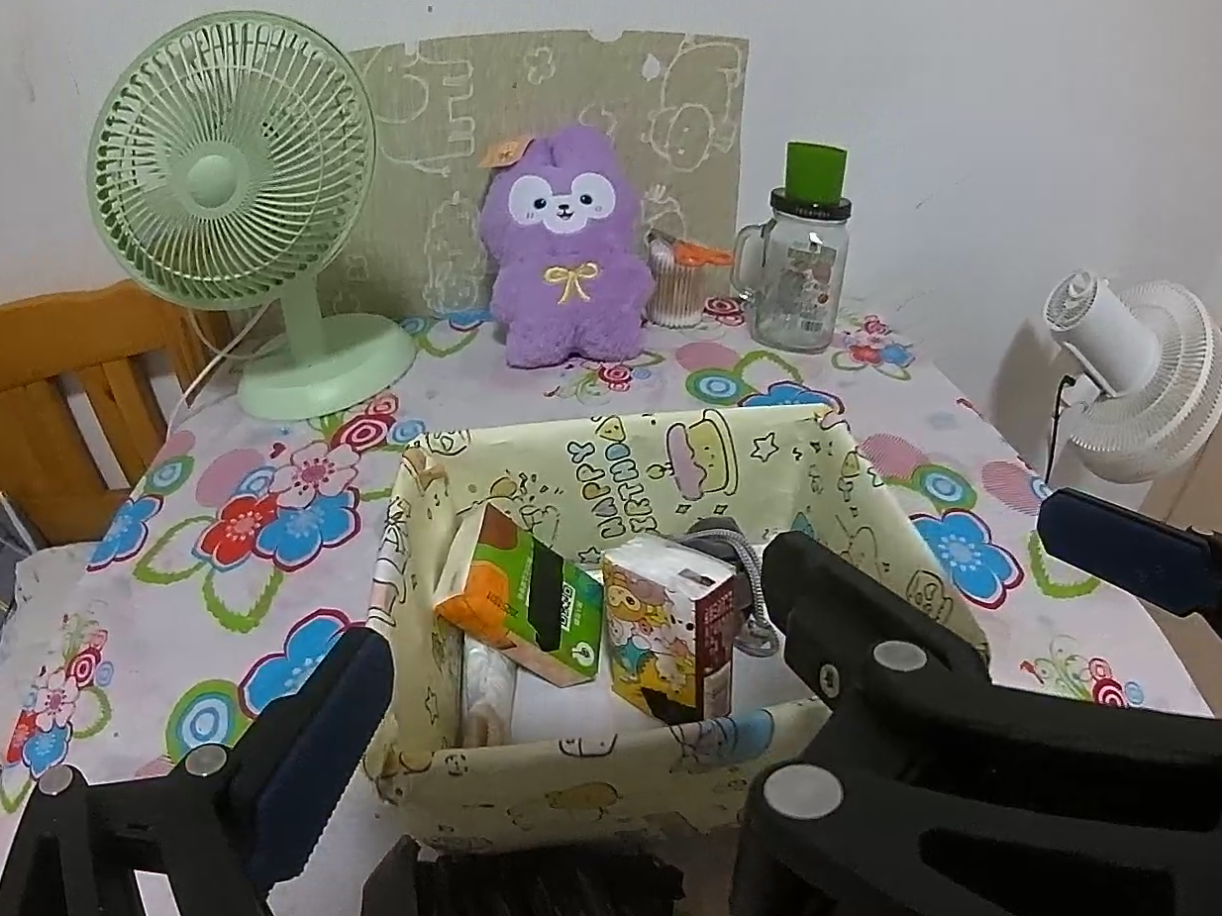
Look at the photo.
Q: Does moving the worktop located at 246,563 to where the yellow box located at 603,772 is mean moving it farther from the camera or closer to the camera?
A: closer
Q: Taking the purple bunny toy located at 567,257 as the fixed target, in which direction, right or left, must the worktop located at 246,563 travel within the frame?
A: right
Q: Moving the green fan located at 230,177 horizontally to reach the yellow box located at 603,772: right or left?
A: right
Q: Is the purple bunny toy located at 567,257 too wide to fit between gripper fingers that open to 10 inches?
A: Nope
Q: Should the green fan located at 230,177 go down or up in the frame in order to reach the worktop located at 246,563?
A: down
